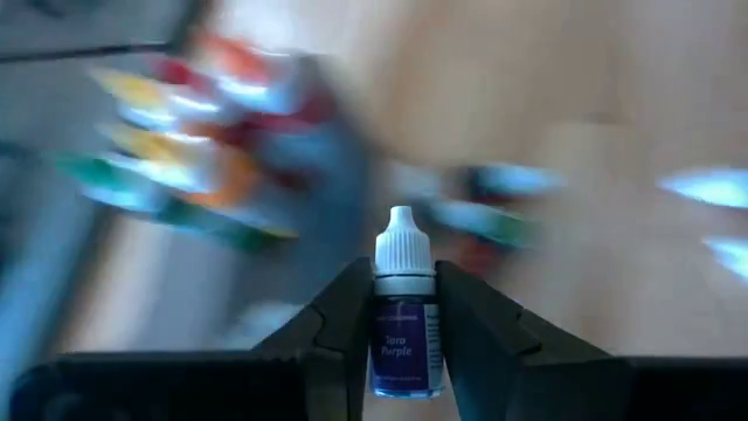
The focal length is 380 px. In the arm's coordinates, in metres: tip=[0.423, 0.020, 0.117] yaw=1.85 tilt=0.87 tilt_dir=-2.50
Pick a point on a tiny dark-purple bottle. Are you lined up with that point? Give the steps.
Tiny dark-purple bottle: pixel (406, 316)
Spot straight below the gripper: (411, 279)
Gap right in the picture ≈ 0.003 m
Gap up in the picture ≈ -0.013 m
Picture right, in the arm's axes = (cos(yaw), sin(yaw)) = (cos(1.85), sin(1.85)) = (-0.276, 0.961)
Picture up, in the arm's axes = (-sin(yaw), cos(yaw)) = (-0.961, -0.276)
Move = gap right × picture right + gap up × picture up = 0.003 × (-0.276, 0.961) + (-0.013) × (-0.961, -0.276) = (0.012, 0.006) m
Target = tip + move = (0.423, 0.020) + (0.012, 0.006) = (0.435, 0.026) m
Length of the move = √(0.012² + 0.006²) = 0.013 m
Lined up (within 0.02 m)? 0.013 < 0.02, so yes
